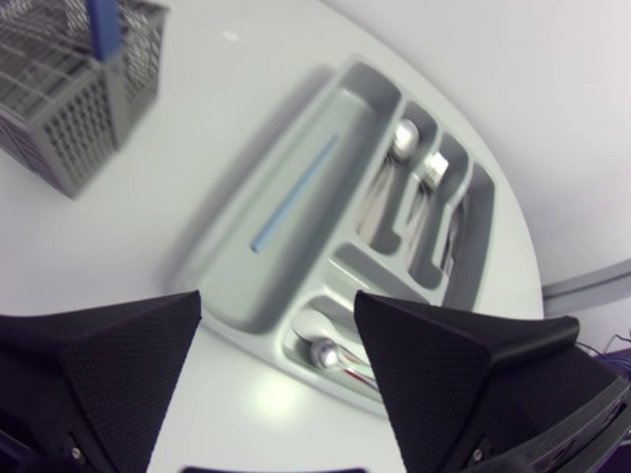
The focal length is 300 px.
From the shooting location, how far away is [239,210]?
0.22 m

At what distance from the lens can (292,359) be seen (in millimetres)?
217

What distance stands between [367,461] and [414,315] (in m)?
0.28

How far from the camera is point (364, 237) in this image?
1.027ft

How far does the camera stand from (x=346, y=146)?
1.135 ft

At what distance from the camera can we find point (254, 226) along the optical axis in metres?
0.27

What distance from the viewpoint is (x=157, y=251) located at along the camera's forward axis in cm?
22.3

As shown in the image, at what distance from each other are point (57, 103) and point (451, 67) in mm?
615

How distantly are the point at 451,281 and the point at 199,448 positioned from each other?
1.090ft

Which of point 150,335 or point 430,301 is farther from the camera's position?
point 430,301

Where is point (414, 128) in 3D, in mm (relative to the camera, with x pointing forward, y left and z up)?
(372, -138, 144)

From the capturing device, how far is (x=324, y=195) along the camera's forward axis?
31.0 centimetres

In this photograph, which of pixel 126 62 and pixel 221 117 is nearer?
pixel 126 62

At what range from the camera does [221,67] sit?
0.31 metres

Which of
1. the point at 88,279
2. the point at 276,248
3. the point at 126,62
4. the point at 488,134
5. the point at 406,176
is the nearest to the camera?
the point at 126,62

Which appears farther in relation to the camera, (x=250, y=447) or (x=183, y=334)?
(x=250, y=447)

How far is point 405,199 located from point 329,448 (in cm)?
27.7

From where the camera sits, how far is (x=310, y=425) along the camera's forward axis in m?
0.24

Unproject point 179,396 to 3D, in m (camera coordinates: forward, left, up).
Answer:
(0.197, 0.105, -0.131)

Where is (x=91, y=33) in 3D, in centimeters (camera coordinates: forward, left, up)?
(11.0, 13.2, 12.4)

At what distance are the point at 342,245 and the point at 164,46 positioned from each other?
32.1cm

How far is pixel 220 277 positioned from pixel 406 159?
27.6 centimetres

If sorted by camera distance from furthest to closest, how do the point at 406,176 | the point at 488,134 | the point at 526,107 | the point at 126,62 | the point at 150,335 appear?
the point at 488,134, the point at 526,107, the point at 406,176, the point at 126,62, the point at 150,335
